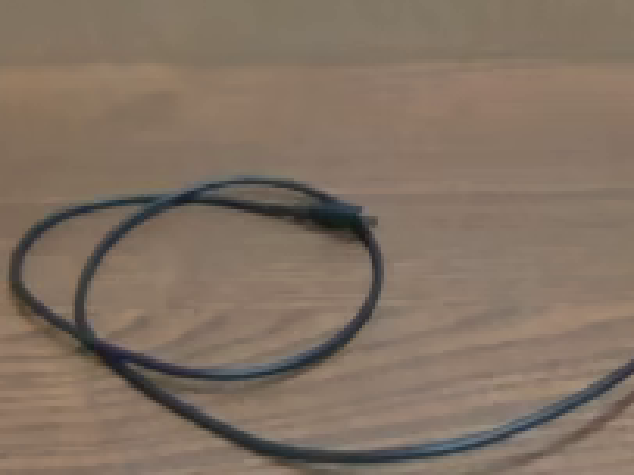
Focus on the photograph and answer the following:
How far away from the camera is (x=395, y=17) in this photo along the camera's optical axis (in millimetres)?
607

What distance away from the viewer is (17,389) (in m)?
0.37

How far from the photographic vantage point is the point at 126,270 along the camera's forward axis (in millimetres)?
431

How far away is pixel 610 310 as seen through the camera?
1.330ft

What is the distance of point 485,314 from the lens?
404 millimetres

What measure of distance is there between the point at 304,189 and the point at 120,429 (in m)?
0.17

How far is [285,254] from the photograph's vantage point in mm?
439

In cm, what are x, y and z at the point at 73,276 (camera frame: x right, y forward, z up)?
(-10.1, 42.7, -1.6)

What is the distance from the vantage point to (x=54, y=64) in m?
0.61

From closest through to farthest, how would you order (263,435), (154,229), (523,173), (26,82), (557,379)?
(263,435) → (557,379) → (154,229) → (523,173) → (26,82)

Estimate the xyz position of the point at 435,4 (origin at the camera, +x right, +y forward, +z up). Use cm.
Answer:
(7.2, 60.5, 14.0)

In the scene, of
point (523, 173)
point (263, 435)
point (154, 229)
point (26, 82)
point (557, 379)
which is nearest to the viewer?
point (263, 435)

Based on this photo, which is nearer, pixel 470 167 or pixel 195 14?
pixel 470 167

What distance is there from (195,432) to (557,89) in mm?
333

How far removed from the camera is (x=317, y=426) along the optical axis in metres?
0.35

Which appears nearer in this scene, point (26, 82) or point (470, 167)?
point (470, 167)

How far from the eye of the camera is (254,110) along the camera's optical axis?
560 mm

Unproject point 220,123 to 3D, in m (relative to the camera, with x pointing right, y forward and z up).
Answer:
(-0.051, 0.545, 0.061)

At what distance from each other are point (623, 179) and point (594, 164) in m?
0.02

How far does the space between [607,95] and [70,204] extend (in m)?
0.31

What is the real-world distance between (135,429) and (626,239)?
0.23m

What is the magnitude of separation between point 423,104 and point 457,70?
0.06 metres
